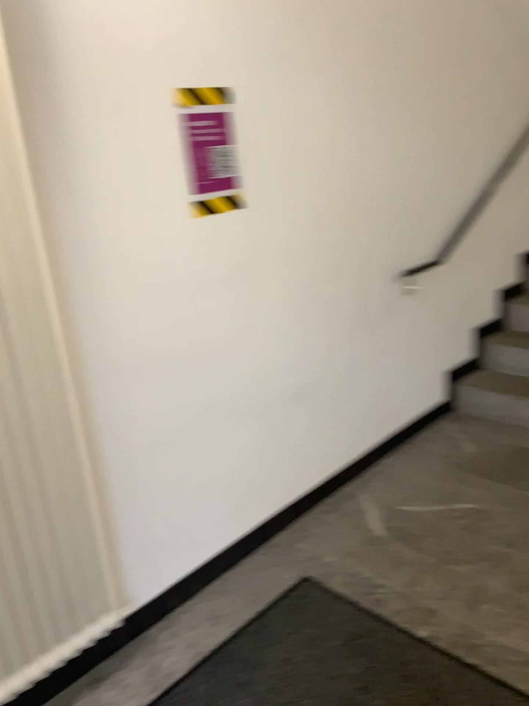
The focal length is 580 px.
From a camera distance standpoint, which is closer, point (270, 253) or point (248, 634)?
point (248, 634)

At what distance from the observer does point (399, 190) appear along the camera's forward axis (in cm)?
255

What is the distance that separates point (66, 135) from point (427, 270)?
1.87 m

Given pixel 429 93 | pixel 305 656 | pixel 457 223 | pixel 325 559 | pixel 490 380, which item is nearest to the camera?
pixel 305 656

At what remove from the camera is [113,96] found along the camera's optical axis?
1.56 m

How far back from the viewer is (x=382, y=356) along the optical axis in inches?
105

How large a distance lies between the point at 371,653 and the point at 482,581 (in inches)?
19.3

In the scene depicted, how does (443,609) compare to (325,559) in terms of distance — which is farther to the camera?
(325,559)

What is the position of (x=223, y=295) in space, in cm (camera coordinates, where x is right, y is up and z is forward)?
(-13, 17, 194)

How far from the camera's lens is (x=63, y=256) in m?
1.52

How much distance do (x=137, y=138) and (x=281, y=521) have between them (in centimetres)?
152

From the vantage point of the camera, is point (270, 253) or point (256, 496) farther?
point (256, 496)

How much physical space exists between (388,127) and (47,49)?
1.47 meters

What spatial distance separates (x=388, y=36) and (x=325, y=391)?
4.77 ft

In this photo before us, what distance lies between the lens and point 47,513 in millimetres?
1521

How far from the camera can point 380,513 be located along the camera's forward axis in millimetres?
2393

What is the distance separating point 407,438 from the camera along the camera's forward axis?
2.95 m

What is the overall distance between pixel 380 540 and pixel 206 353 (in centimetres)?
100

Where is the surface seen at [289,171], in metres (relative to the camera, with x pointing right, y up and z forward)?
(0.09, 0.62, 2.07)

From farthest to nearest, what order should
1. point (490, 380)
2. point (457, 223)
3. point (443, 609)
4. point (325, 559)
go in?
point (490, 380), point (457, 223), point (325, 559), point (443, 609)

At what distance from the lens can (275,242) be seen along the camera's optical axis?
6.80ft

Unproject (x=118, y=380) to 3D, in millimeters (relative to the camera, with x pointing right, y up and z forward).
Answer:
(-424, -103, 1707)

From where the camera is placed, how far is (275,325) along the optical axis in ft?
7.01
